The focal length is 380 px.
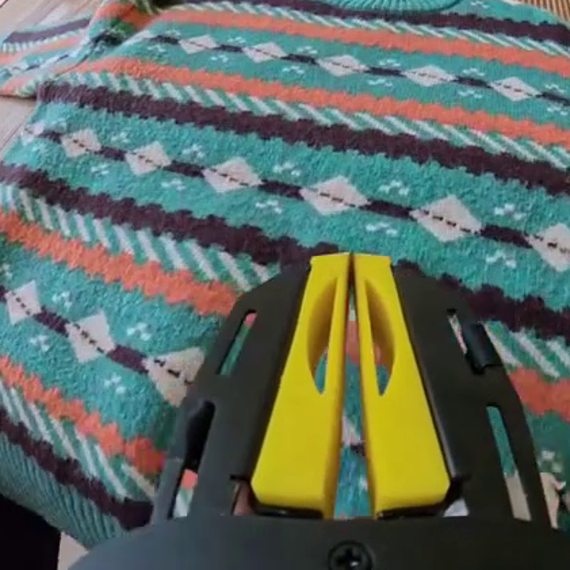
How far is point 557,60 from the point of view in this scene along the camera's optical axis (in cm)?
26.0

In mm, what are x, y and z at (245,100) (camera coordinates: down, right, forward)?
(-154, -37, 302)

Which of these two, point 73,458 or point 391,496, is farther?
point 73,458

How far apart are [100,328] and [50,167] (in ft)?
0.583

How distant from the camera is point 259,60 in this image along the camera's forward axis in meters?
0.320

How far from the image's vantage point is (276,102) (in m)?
0.296

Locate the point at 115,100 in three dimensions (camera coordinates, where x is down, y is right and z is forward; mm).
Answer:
(-171, -168, 327)

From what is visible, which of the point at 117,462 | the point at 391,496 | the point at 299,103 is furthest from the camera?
the point at 299,103

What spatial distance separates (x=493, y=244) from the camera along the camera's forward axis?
21.2cm

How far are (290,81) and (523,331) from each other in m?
0.269

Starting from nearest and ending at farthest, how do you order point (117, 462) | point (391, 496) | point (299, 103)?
point (391, 496) < point (117, 462) < point (299, 103)

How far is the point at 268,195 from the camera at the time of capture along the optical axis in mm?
260

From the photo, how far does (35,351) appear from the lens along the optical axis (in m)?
0.238

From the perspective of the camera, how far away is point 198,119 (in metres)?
0.300

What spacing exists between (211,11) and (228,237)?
31.3cm

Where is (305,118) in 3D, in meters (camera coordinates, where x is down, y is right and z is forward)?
(-0.130, 0.013, 0.283)

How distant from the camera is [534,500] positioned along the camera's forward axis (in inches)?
2.09

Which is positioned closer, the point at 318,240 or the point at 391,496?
the point at 391,496

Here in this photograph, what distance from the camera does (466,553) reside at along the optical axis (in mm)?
43

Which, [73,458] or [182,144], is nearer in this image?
[73,458]

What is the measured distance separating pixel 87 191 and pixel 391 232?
0.242 metres

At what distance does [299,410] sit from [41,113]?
43.7 cm

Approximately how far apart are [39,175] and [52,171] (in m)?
0.013
